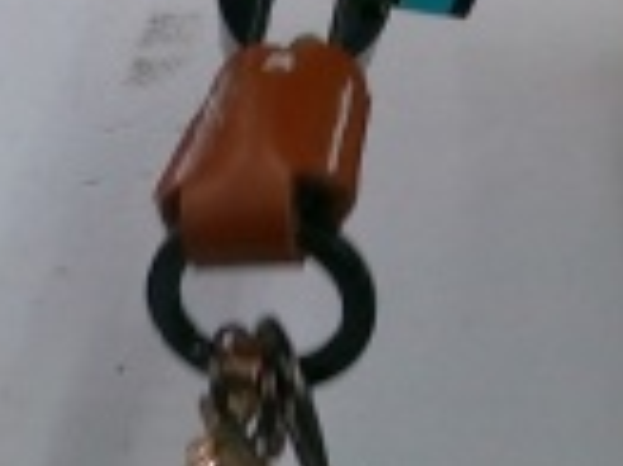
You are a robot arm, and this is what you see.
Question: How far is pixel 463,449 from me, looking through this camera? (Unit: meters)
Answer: About 0.297 m from the camera.

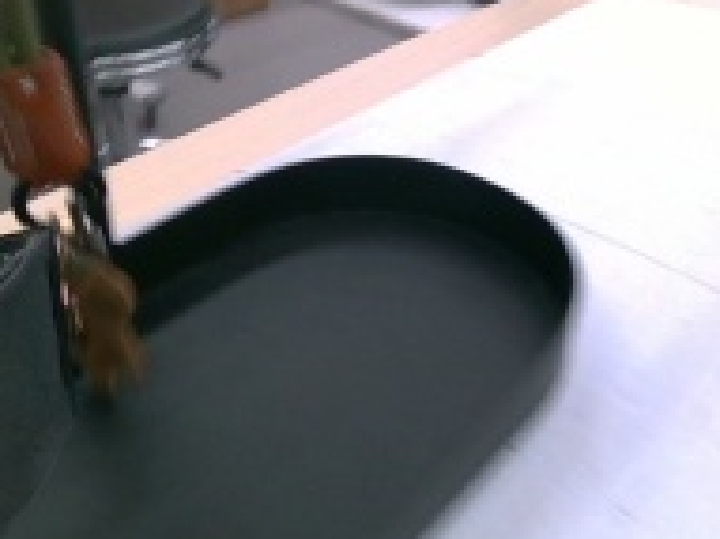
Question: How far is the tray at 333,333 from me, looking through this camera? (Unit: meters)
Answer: About 0.319 m from the camera.

